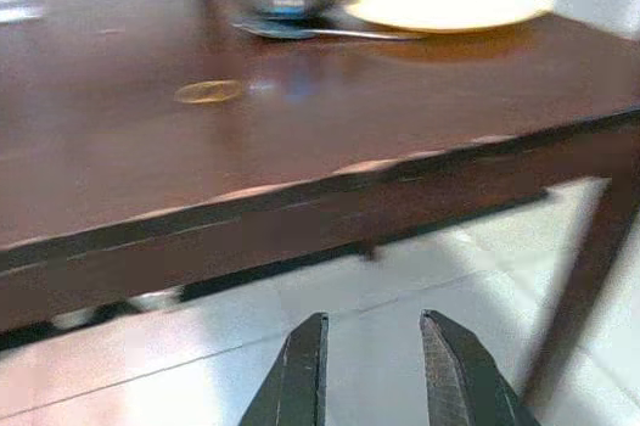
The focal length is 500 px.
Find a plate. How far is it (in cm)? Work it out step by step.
Position in the image: (381, 3)
Edges: (347, 5), (553, 5)
Size in pixels = 553 - 347 = 206 px
Actual size: about 20.1 cm
Depth = focal length * actual size / size in pixels = 500 * 20.1 / 206 = 48.8 cm
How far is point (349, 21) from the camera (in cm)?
49.5
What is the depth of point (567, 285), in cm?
52.8
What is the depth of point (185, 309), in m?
1.077
